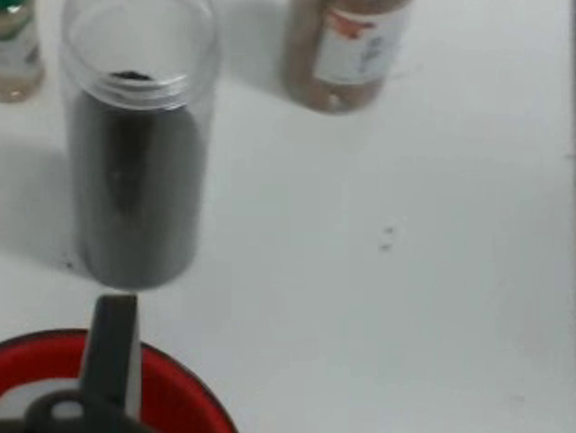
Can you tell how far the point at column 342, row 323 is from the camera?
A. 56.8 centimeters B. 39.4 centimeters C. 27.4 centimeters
A
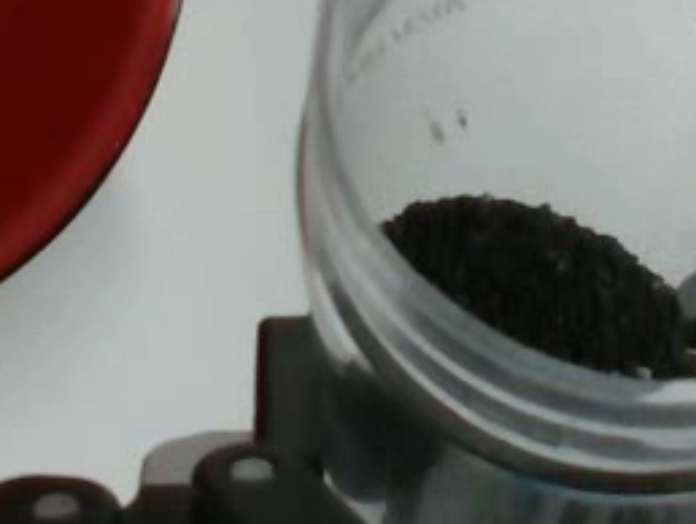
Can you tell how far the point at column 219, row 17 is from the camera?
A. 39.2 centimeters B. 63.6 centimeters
A
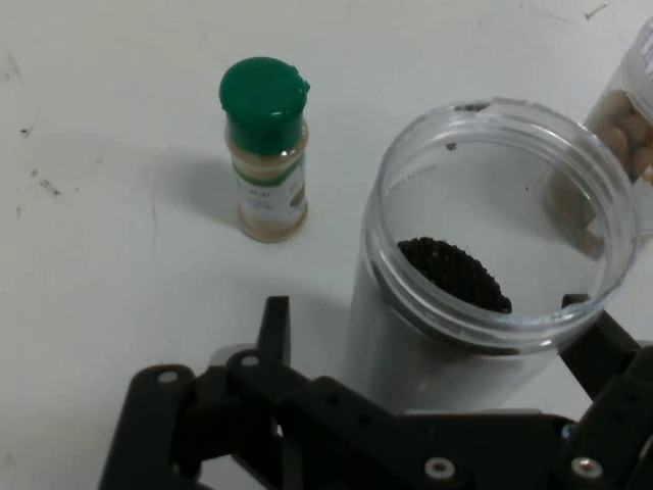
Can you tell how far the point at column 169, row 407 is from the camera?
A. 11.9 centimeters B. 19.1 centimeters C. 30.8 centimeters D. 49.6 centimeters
A
